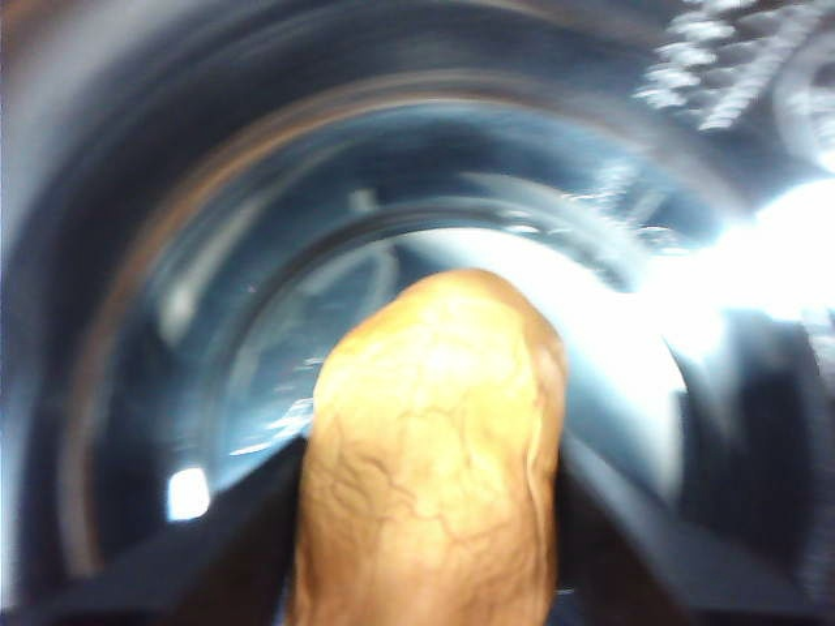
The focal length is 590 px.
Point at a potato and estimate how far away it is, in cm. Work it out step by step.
Pixel: (431, 466)
Edge pixels: (310, 443), (556, 456)
Apparent span = √((556 - 310)² + (456 - 443)²) = 246 px
Real span ≈ 4.1 cm
Depth = focal length · real span / apparent span = 590 · 4.1 / 246 = 9.8 cm
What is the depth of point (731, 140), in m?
0.118
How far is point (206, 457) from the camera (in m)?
0.166
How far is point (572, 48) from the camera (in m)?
0.120
